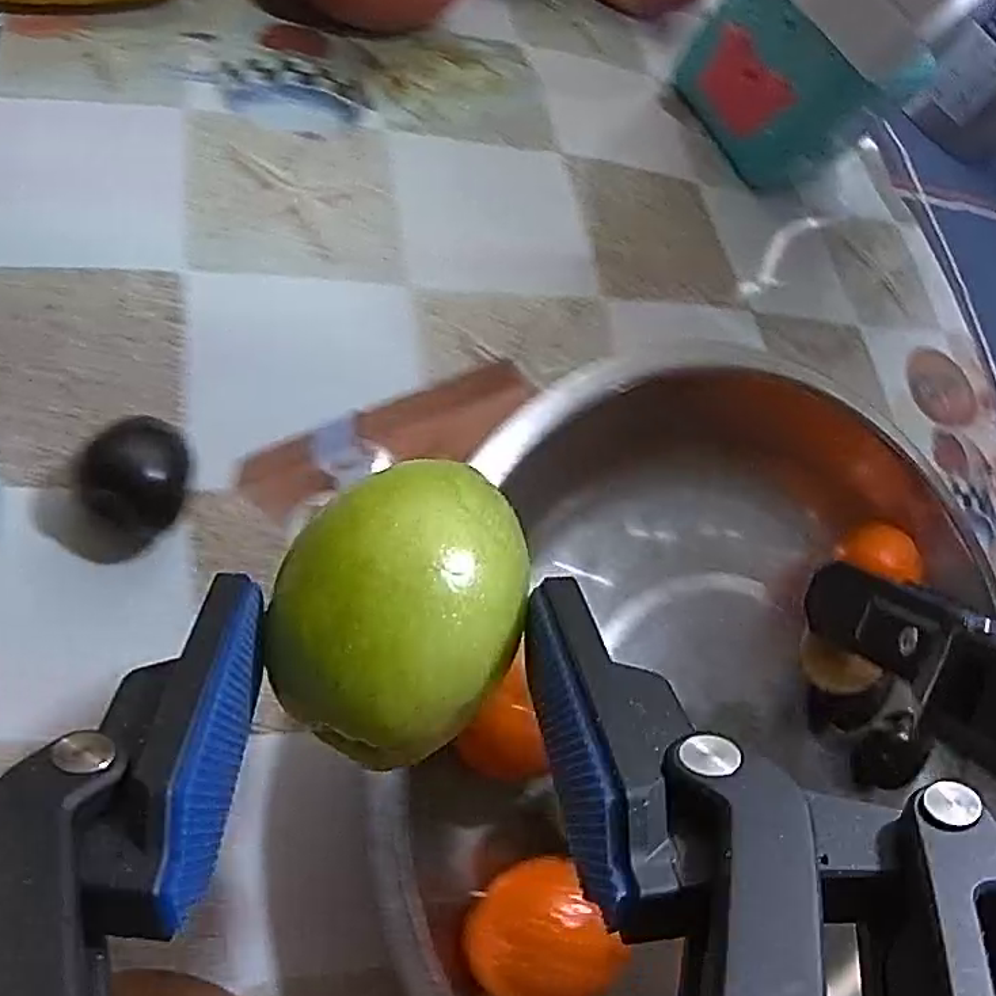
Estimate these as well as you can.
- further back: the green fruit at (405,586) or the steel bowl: The steel bowl.
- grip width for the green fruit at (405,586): 0.036 m.
